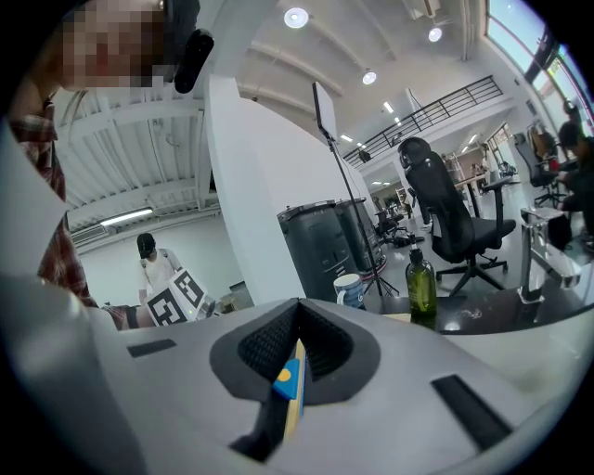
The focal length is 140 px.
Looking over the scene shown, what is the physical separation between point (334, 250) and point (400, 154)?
0.884m

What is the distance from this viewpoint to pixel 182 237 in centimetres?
324.1

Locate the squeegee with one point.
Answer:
[290,382]

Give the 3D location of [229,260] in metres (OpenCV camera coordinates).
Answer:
(-2.082, 0.791, 3.911)

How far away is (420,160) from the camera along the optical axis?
618 millimetres

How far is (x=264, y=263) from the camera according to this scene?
68.1 cm

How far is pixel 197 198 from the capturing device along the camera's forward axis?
280.1 cm

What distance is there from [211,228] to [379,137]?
7.026 m

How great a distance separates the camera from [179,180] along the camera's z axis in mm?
2217

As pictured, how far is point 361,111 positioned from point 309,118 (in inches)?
84.45

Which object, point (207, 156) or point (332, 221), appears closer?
point (332, 221)

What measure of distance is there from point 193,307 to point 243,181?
0.684 m

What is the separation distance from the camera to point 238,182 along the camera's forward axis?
68.7 centimetres

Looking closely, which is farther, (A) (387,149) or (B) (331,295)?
(A) (387,149)

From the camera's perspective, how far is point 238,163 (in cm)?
70.6

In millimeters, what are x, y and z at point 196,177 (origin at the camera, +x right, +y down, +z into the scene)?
(-1873, -1023, 2118)

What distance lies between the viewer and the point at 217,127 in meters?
0.661
